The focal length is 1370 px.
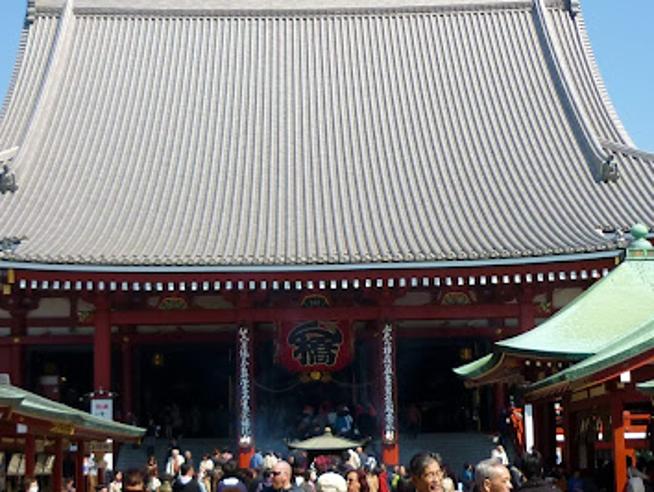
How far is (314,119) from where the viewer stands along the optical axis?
4200 cm

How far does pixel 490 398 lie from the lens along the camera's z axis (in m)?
37.9

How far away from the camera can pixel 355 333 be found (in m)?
36.4

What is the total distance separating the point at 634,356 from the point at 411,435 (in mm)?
17768

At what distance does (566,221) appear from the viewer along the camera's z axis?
34751mm

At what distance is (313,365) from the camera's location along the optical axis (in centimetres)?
3478

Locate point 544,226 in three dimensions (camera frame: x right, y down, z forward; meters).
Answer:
(5.45, -0.49, 34.44)

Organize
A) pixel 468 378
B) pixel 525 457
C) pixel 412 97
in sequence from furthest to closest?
pixel 412 97 → pixel 468 378 → pixel 525 457

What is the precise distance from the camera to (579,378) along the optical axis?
2070 centimetres

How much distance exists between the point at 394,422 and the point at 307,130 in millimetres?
11035

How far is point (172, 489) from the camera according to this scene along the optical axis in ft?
75.5

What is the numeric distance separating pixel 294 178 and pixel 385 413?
8112mm

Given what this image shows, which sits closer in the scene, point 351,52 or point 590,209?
point 590,209

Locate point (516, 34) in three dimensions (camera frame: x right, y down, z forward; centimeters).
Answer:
(631, -705, 4554)

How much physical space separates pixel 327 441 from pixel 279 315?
4.46m

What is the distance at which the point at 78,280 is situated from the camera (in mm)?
32483

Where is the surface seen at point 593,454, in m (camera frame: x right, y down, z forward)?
(4.91, 3.82, 25.31)

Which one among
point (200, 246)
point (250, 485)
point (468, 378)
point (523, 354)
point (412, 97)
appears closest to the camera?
point (250, 485)

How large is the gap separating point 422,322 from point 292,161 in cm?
656

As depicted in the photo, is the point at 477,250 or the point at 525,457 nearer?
the point at 525,457

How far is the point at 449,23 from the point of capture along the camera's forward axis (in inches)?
1821

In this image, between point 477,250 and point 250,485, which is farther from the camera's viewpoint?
point 477,250

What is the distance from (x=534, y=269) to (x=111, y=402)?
10624 millimetres
